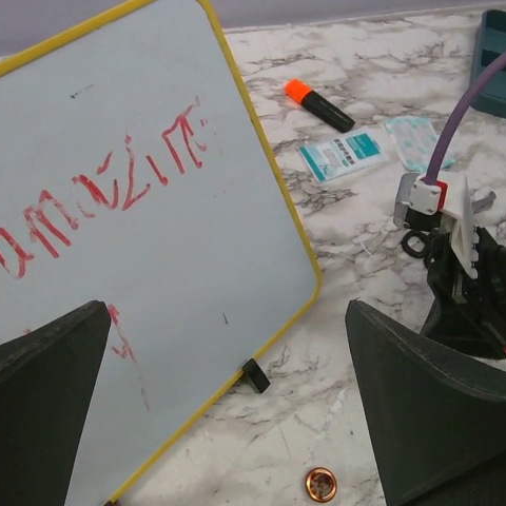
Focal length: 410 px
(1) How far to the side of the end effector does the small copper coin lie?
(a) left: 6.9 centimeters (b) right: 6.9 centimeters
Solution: b
